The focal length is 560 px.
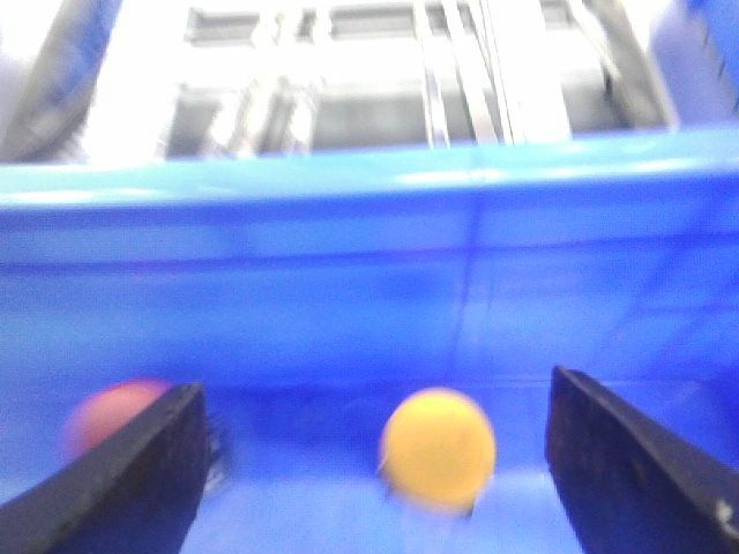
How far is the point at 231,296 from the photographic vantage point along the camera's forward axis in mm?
192

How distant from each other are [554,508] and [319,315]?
13.6cm

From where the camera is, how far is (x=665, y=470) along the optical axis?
0.077 m

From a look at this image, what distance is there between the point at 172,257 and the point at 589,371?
0.183m

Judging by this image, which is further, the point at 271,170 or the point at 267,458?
the point at 267,458

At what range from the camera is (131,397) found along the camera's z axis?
0.668ft

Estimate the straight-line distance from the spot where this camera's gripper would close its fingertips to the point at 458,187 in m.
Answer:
0.063

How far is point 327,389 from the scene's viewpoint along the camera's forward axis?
26.9 centimetres

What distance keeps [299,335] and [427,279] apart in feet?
0.202

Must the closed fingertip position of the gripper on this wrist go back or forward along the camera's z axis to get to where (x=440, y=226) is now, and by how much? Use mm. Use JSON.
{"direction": "forward", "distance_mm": 42}

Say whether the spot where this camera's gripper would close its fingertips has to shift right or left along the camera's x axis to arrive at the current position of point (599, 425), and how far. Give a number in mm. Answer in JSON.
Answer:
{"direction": "right", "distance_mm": 36}

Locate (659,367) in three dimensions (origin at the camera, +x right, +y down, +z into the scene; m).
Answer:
(0.124, 0.044, 0.248)

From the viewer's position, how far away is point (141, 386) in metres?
0.208

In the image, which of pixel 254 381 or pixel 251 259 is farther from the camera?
pixel 254 381

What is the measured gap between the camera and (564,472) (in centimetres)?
10.9

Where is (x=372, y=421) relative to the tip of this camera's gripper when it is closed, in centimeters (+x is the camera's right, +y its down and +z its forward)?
(-0.1, 4.2, 15.0)

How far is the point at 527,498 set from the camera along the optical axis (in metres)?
0.248

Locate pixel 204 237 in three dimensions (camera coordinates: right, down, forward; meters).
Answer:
(-0.048, -0.008, 0.162)

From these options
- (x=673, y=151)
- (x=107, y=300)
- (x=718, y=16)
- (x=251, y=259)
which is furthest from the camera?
(x=718, y=16)

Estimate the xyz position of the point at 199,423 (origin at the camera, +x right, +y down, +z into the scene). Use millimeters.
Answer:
(-34, 31, 110)

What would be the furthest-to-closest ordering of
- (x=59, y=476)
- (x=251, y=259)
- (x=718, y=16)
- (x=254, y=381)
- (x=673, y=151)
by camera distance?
1. (x=718, y=16)
2. (x=254, y=381)
3. (x=251, y=259)
4. (x=673, y=151)
5. (x=59, y=476)

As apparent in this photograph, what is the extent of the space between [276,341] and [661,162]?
0.484 ft

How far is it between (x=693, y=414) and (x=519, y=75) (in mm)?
249

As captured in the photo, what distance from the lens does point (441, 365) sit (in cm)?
24.6

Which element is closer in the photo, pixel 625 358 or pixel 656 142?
pixel 656 142

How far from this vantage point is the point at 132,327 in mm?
212

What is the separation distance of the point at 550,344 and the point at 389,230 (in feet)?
0.342
